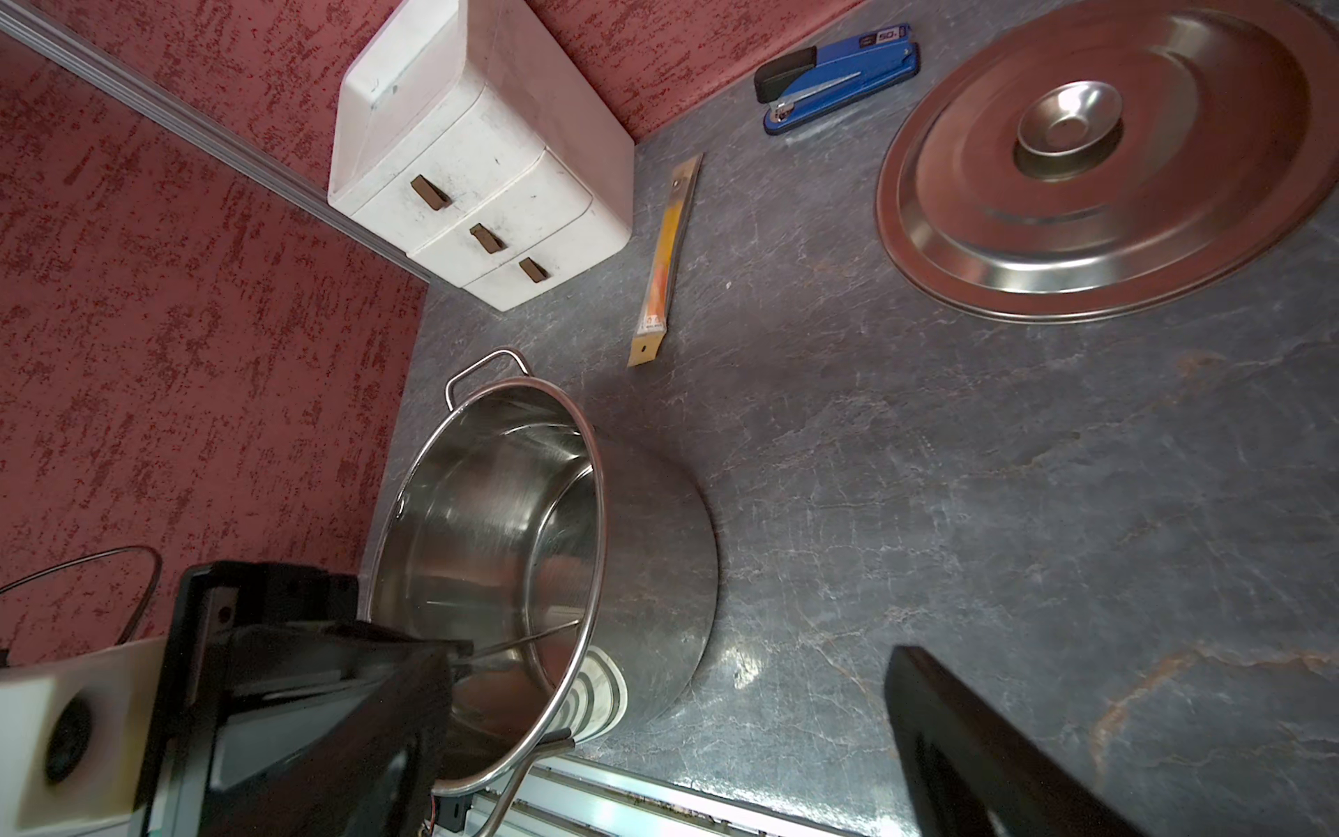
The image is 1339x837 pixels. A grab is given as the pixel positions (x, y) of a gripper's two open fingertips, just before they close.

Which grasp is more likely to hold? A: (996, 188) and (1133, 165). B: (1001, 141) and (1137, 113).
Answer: B

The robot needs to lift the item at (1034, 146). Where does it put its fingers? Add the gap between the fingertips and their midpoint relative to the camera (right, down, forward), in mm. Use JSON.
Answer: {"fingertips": [[997, 145], [1144, 119]], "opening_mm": 82, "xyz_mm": [295, -190, 341]}

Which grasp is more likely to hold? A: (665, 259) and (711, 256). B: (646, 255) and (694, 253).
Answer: B

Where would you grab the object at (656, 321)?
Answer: [[645, 273], [688, 267]]

